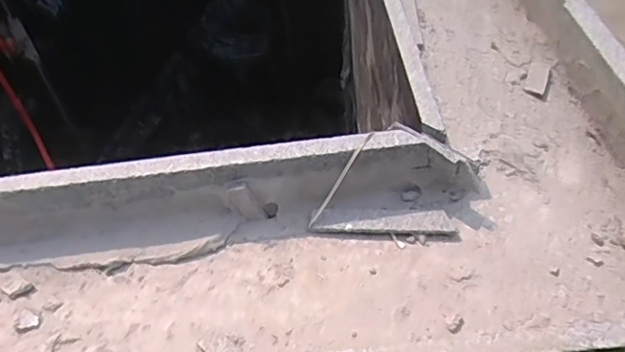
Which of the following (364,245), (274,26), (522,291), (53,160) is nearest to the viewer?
(522,291)

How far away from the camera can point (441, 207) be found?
0.493 meters

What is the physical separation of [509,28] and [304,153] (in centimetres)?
34.8

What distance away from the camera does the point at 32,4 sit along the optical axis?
1.528 meters

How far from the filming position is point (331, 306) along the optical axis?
438 mm

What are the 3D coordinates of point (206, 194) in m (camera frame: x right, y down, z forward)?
(-0.095, 0.017, 0.487)

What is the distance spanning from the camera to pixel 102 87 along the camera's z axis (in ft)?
5.752

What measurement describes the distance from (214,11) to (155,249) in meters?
1.262

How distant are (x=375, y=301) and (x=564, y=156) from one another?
0.784 feet

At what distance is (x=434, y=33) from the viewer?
2.162 feet

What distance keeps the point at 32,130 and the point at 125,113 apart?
30.1 cm

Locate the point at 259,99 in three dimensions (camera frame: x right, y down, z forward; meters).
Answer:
(-0.179, -0.260, 1.823)

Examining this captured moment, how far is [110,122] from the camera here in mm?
1831

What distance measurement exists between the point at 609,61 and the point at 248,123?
146.2 centimetres

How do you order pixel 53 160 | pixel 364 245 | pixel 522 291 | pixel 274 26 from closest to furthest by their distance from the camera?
1. pixel 522 291
2. pixel 364 245
3. pixel 274 26
4. pixel 53 160

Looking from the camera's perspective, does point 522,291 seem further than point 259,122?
No

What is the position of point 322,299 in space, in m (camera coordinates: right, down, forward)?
(0.008, 0.102, 0.444)

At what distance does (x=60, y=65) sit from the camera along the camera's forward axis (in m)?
1.682

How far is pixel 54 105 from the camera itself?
69.04 inches

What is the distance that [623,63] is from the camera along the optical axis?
0.496 m

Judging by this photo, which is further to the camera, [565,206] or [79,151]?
[79,151]

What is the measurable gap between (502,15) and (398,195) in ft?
1.064

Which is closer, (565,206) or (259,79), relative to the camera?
(565,206)
